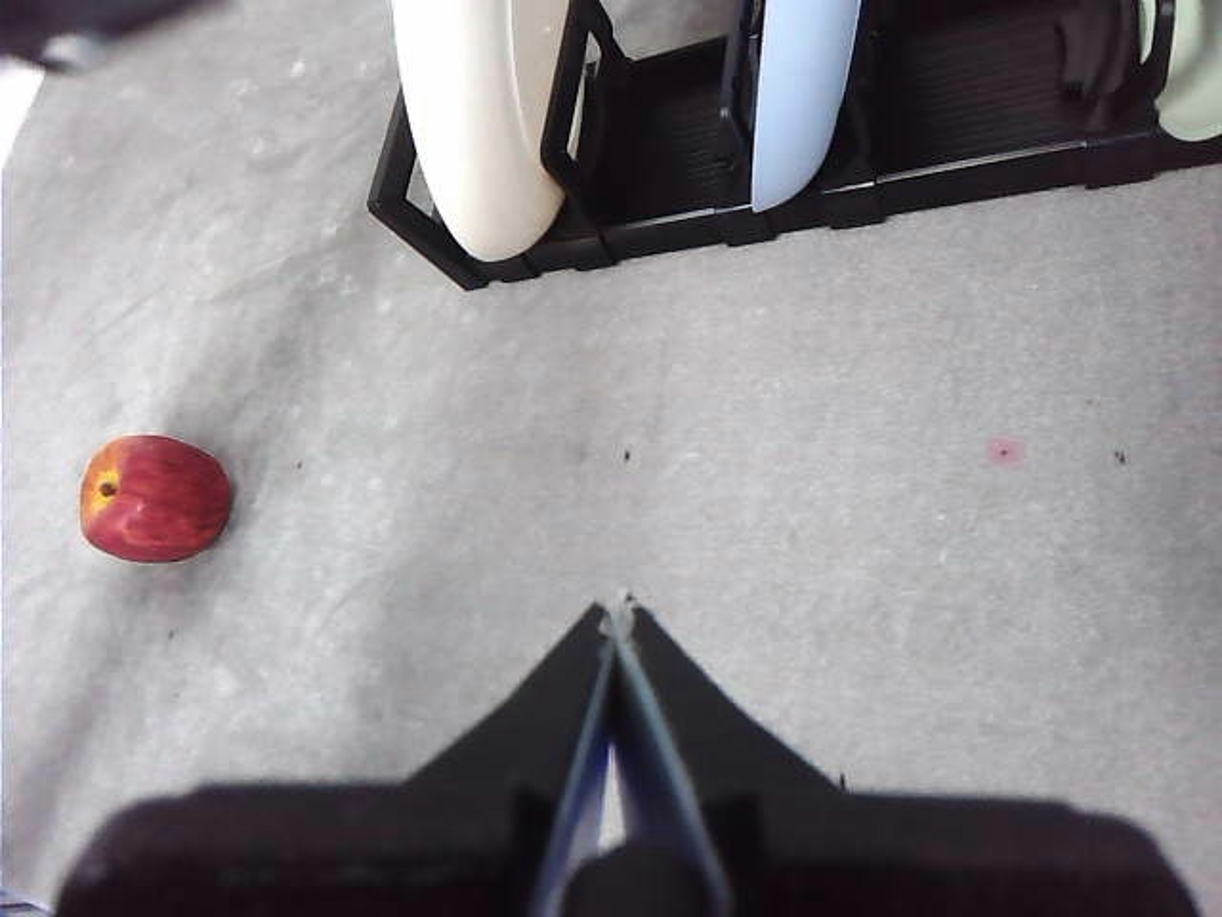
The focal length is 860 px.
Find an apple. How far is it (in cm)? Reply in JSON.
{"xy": [155, 491], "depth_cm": 46.7}
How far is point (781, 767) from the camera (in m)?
0.08
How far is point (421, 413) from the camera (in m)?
0.47
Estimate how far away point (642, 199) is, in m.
0.44
